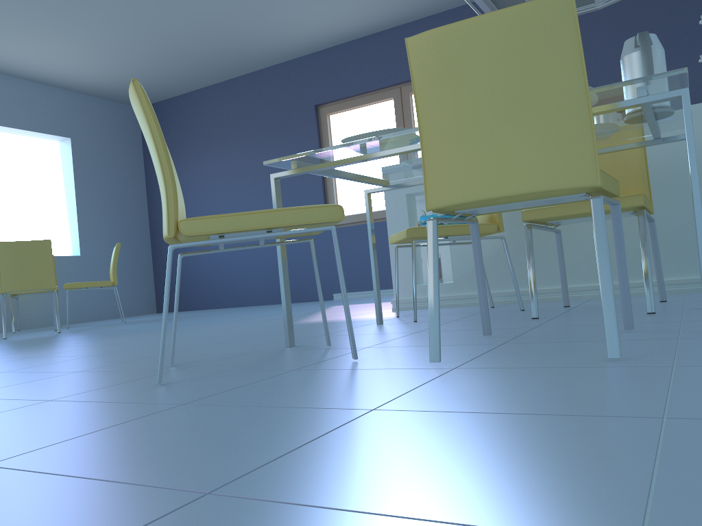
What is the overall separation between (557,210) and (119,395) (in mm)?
1469

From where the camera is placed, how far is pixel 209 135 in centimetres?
683

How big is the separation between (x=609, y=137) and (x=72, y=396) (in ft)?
5.70

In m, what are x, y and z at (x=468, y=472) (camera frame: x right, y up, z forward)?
(0.11, -0.20, 0.59)

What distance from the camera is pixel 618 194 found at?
1.48 m

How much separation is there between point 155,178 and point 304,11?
305 cm

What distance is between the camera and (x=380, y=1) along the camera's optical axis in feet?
16.8

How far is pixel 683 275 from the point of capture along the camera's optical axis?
8.60 feet

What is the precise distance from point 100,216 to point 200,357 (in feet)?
17.9

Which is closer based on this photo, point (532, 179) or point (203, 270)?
point (532, 179)

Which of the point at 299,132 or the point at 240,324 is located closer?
the point at 240,324

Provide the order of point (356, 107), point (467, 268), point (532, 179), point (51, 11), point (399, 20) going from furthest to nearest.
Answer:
point (356, 107)
point (399, 20)
point (51, 11)
point (467, 268)
point (532, 179)

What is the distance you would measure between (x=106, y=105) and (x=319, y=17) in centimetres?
302

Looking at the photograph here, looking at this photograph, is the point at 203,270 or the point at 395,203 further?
the point at 203,270

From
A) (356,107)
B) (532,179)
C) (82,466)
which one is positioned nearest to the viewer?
(82,466)

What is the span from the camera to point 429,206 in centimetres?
133

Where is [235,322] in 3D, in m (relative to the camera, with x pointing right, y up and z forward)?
(-0.69, -0.36, 3.62)

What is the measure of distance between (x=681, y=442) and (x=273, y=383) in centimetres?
80

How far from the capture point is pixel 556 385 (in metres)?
0.95

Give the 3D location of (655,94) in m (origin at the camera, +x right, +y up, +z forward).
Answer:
(0.70, 0.39, 1.39)

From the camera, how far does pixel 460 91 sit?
1261 mm

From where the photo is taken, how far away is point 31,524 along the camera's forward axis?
560 mm

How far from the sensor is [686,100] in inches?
53.6
